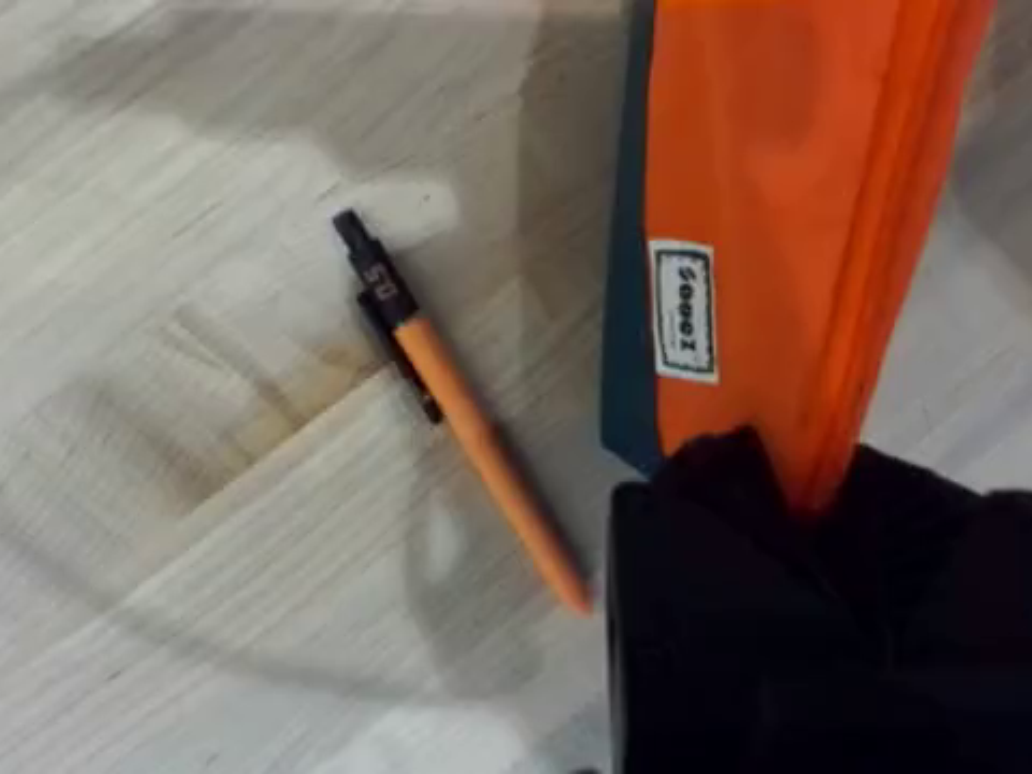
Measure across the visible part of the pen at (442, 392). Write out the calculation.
Physical size ≈ 14.2 cm
Edge pixels: (335, 216), (574, 609)
Size in pixels = √((574 - 335)² + (609 - 216)²) = 460 px
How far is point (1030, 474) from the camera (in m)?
0.303
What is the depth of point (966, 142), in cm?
26.1
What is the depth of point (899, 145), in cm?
15.4
